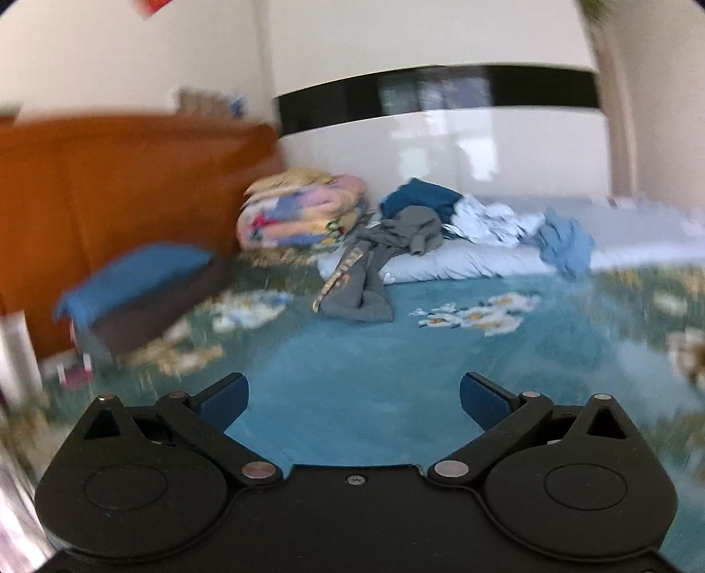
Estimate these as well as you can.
Question: Pick the nearer of the teal bedspread at (374, 374) and the surface at (219, 210).
[A] the teal bedspread at (374, 374)
[B] the surface at (219, 210)
Answer: A

Question: How far away does the grey garment at (374, 269) sit from the point where this was shot?
[A] 137 cm
[B] 68 cm
Answer: B

Question: between the rolled pale duvet at (462, 262) and the folded colourful quilt at (304, 211) which is further from camera
[A] the folded colourful quilt
[B] the rolled pale duvet
Answer: A

Question: Based on this photo, what's the distance between the folded colourful quilt at (304, 211) and the orange wooden headboard at (110, 189)?
[A] 96 cm
[B] 68 cm
[C] 48 cm
Answer: B

Question: Q: distance between the teal bedspread at (374, 374) and the grey garment at (374, 269)?
[A] 14 cm
[B] 30 cm
Answer: B

Question: Does the surface at (495, 410) sit beyond the 23 cm mark from the camera?
[A] Yes
[B] No
Answer: B

Question: which one is more distant the orange wooden headboard at (110, 189) or the surface at (406, 178)
[A] the orange wooden headboard at (110, 189)
[B] the surface at (406, 178)
Answer: B

